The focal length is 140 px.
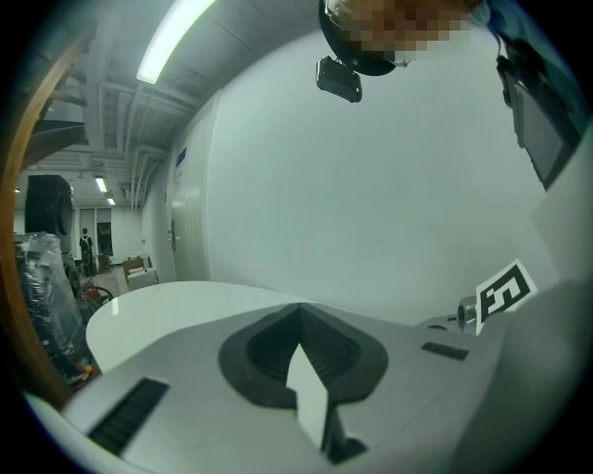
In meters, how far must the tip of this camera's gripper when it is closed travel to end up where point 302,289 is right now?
0.358

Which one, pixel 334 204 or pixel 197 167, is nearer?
pixel 334 204

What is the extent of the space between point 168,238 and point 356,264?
168.6cm

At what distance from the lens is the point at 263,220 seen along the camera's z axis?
1.622 ft

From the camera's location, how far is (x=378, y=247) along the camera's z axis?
326mm

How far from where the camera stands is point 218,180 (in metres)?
0.612

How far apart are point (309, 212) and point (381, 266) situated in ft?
0.818

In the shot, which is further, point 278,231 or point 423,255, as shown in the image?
point 278,231

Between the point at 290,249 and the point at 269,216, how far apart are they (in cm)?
14.0

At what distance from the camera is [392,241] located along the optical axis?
1.013ft

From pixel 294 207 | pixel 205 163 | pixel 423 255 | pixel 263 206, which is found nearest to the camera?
pixel 423 255

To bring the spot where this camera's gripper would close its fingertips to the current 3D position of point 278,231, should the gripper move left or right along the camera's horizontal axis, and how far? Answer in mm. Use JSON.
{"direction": "left", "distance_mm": 71}

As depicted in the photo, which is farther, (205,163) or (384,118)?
(205,163)

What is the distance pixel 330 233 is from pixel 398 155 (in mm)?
276

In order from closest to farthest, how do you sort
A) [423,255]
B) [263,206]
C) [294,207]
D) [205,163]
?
[423,255] < [294,207] < [263,206] < [205,163]

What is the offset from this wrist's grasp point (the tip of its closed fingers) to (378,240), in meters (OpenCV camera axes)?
(0.198, -0.042, 0.215)

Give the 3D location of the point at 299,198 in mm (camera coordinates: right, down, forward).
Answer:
(8, -114, 418)

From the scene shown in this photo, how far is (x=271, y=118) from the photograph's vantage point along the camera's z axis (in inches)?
17.13

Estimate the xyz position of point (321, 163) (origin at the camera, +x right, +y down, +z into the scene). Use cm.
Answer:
(6.9, -21.0, 37.4)

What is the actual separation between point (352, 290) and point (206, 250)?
30.67 inches

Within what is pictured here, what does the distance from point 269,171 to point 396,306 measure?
0.580 m

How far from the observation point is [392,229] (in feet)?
1.006

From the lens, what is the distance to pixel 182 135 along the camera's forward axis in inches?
34.59

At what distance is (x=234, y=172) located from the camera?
549mm

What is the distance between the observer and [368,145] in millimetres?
308

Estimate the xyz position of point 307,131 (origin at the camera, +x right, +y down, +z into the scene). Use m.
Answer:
(0.032, -0.329, 0.381)

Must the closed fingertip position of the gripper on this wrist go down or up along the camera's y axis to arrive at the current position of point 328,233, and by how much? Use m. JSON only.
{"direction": "up", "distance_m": 0.059}
